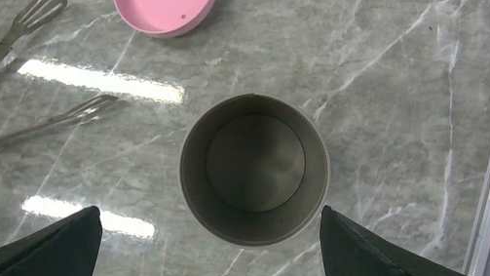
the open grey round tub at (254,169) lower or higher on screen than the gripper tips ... higher
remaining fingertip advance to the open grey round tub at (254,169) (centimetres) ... 17.9
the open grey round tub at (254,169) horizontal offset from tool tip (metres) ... right 0.039
